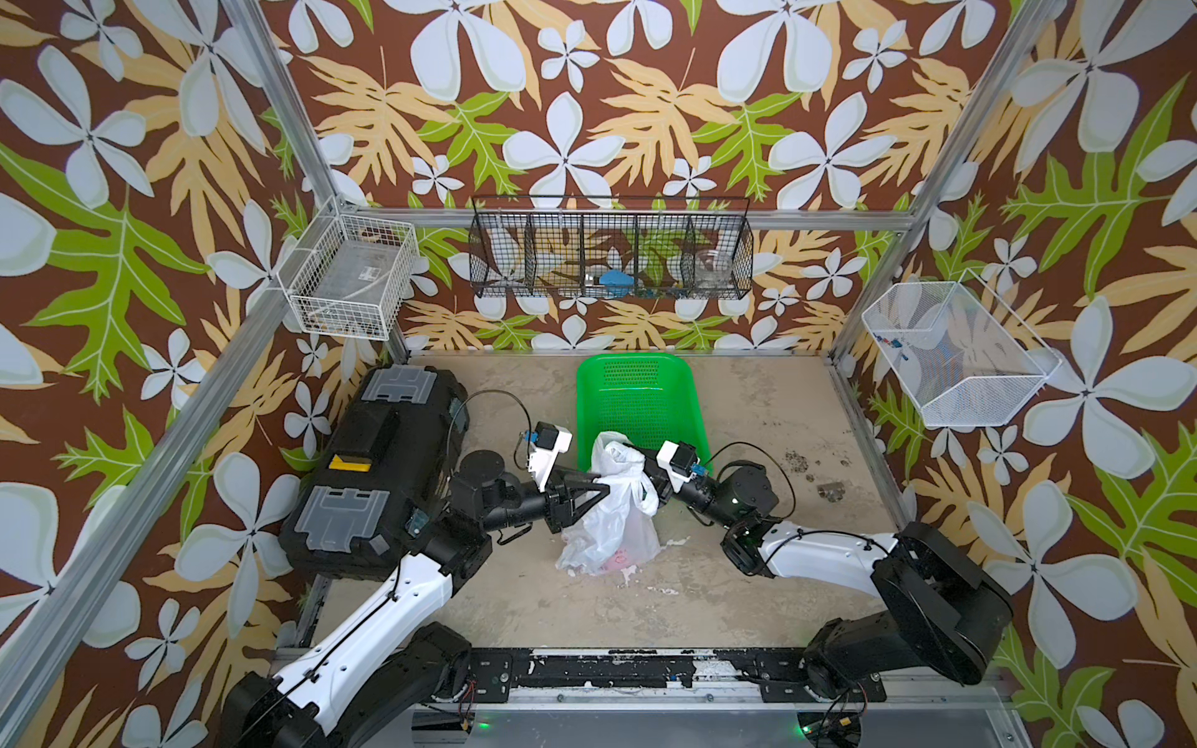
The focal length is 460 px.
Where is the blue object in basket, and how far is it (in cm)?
(614, 281), 96.4 cm
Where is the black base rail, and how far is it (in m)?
(489, 675), 0.756 m
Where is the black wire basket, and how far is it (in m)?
(567, 247), 0.998 m
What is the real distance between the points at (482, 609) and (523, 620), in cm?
7.9
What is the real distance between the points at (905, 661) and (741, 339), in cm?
86.7
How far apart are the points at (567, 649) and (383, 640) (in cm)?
40.6
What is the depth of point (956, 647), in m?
0.425
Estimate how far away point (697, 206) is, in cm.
94.9
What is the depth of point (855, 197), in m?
0.936
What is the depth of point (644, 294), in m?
0.952
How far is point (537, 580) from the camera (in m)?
0.861
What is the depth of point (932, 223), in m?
0.935
